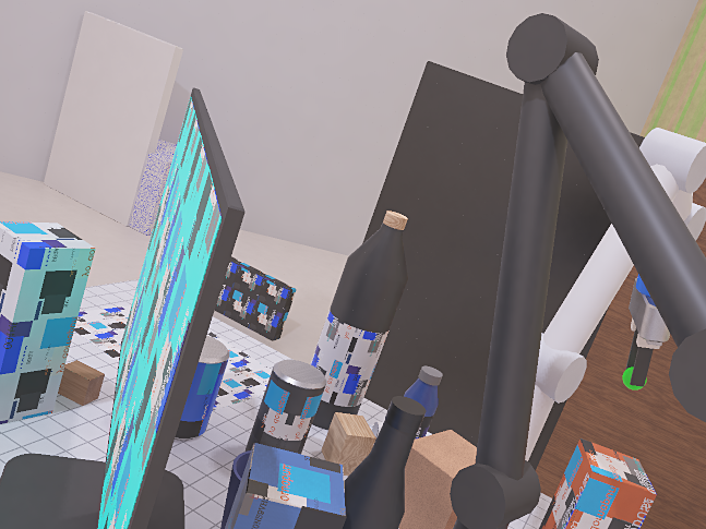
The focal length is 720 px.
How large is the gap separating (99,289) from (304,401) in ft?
1.740

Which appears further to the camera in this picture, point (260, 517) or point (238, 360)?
point (238, 360)

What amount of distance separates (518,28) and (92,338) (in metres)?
0.728

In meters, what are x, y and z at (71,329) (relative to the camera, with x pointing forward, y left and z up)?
(0.806, 0.306, -0.071)

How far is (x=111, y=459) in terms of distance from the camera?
586mm

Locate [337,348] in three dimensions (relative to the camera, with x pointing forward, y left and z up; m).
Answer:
(0.973, 0.020, -0.114)

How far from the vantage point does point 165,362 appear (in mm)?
413

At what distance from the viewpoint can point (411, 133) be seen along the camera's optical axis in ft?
7.004

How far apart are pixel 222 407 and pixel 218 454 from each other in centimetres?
11.3

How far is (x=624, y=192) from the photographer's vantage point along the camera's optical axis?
512 millimetres

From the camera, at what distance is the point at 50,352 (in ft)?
2.617

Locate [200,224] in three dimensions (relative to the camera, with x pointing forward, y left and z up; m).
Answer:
(0.420, 0.087, 0.023)

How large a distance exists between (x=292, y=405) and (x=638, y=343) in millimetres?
621

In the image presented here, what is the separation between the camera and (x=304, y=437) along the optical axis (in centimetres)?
86.2

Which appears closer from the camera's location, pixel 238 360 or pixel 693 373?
pixel 693 373

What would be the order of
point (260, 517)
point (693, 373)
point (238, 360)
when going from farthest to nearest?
point (238, 360), point (260, 517), point (693, 373)

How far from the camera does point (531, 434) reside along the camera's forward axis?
0.945 m

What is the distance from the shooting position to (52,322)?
78.3 cm

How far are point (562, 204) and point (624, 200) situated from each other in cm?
150.3

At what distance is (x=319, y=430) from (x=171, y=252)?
51.6 cm

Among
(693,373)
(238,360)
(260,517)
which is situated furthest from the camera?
(238,360)

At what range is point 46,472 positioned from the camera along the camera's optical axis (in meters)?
0.721
